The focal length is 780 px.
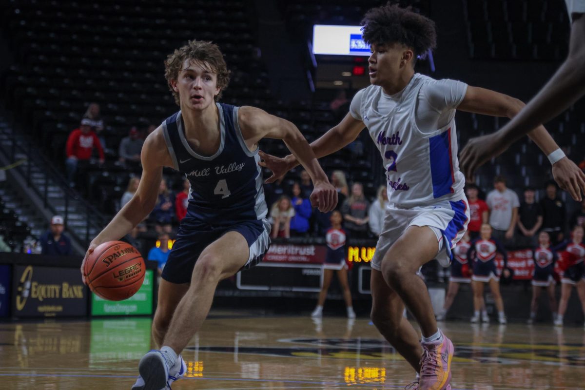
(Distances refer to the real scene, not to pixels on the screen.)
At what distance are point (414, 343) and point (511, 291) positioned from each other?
427 inches

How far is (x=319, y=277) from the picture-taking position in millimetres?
14312

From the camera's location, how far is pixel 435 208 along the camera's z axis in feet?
14.7

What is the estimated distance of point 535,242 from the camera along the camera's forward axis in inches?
588

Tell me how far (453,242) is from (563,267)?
33.0ft

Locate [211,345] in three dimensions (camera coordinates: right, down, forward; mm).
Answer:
(-783, 1464, 7590)

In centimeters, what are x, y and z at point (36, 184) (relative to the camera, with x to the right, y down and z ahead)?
(-522, -21, 1594)

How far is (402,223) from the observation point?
180 inches

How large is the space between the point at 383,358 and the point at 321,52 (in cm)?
1595

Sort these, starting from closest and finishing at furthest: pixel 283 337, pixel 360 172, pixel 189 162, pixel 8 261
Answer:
pixel 189 162 < pixel 283 337 < pixel 8 261 < pixel 360 172

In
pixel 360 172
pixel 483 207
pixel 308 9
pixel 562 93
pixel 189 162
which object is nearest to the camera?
pixel 562 93

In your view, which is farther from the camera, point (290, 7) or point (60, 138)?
point (290, 7)

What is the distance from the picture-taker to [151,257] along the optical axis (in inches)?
520

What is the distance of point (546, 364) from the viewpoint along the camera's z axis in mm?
6633

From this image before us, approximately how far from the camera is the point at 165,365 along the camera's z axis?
3.70m

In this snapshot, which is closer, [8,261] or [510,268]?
[8,261]

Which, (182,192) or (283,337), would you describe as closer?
(283,337)

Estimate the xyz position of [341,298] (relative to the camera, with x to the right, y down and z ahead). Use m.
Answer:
(0.91, 1.91, 14.46)

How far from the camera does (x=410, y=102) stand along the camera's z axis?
4586 mm

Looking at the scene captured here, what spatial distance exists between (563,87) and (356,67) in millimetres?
19933

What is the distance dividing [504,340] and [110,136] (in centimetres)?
1066

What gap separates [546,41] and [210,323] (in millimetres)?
15042

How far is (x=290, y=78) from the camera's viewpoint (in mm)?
22922
